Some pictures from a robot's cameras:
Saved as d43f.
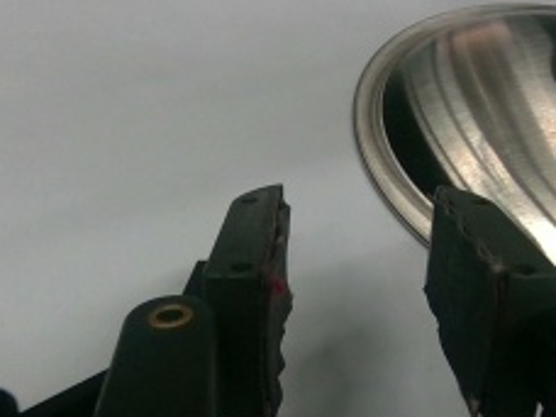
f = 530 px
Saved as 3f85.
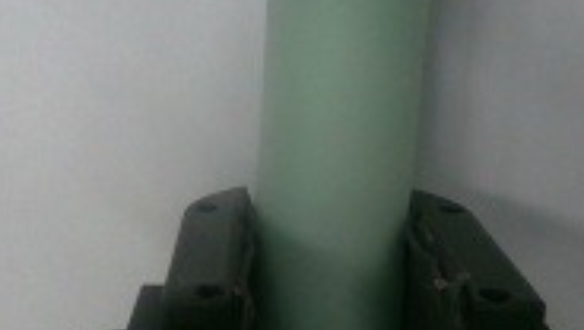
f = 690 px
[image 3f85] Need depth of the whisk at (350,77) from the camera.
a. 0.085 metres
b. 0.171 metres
a.

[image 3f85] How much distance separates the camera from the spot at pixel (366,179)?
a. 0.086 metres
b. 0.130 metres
a.

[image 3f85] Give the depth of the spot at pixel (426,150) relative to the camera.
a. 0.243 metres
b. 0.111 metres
b.

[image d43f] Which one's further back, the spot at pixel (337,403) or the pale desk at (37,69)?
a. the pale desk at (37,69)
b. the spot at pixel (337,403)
a.

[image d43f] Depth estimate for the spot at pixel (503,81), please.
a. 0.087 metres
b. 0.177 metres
b.

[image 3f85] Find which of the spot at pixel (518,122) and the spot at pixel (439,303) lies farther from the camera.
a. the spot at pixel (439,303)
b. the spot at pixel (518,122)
b.

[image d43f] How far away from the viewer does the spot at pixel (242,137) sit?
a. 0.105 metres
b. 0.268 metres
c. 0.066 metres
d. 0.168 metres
d.

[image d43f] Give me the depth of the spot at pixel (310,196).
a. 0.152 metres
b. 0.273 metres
a.

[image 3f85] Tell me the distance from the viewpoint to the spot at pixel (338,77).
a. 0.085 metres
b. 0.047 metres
a.

